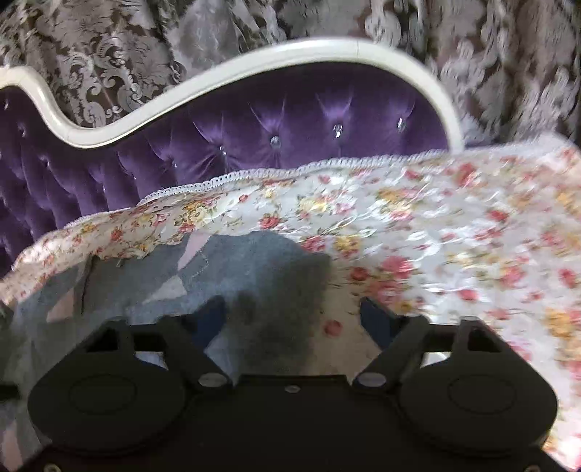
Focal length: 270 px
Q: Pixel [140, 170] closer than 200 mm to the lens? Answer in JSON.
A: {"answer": false}
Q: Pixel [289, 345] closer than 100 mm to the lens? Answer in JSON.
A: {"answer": false}
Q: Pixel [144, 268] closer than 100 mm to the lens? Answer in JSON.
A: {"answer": false}
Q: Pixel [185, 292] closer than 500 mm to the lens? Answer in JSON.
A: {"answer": true}
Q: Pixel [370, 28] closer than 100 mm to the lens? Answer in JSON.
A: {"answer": false}
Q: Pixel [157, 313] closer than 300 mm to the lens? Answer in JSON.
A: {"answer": true}
